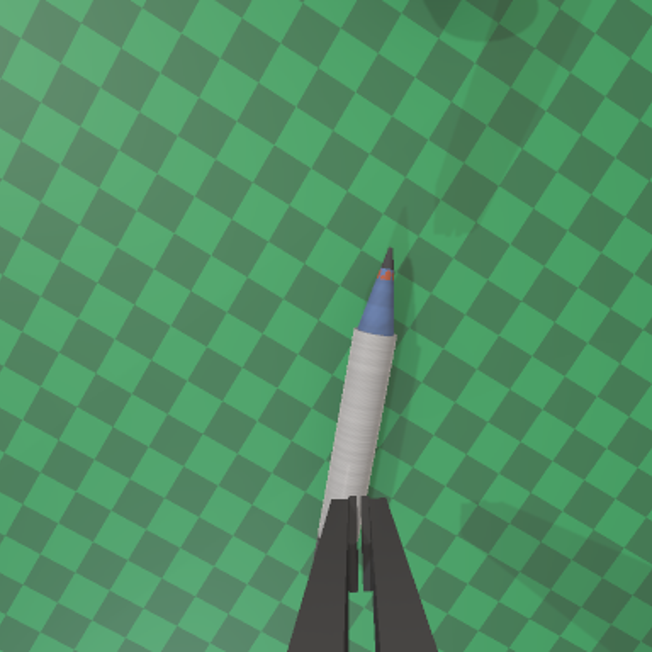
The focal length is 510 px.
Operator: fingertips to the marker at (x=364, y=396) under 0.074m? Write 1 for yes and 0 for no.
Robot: 1
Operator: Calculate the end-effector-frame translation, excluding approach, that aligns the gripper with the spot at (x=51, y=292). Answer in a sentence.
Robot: Move the gripper 0.079m left and 0.042m up.
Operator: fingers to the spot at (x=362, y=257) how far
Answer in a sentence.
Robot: It measures 0.064m.
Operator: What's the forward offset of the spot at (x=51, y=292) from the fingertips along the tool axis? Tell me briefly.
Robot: 0.038m or so.
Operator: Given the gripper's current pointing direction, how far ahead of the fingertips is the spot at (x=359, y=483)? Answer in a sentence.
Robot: The spot at (x=359, y=483) is 0.026m ahead.
